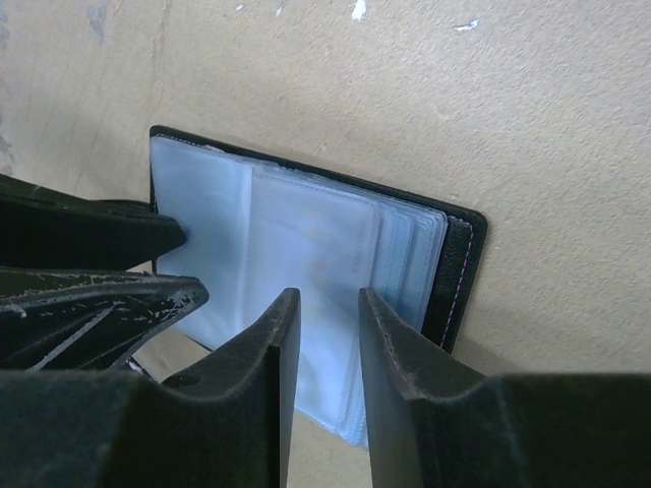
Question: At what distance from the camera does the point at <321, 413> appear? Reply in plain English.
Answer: Roughly 17.8 centimeters from the viewpoint.

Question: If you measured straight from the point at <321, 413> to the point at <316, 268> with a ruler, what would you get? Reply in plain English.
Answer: Roughly 6.1 centimeters in a straight line.

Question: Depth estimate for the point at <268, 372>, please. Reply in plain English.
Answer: 8.1 centimeters or so.

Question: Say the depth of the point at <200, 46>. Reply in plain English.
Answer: Roughly 18.5 centimeters.

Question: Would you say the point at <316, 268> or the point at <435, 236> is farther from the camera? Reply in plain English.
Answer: My answer is the point at <316, 268>.

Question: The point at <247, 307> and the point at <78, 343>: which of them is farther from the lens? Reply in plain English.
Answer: The point at <247, 307> sits farther back.

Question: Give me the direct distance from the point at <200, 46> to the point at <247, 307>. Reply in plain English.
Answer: Around 11.1 centimeters, point to point.

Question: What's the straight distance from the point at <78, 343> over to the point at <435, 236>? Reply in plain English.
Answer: Looks like 12.7 centimeters.

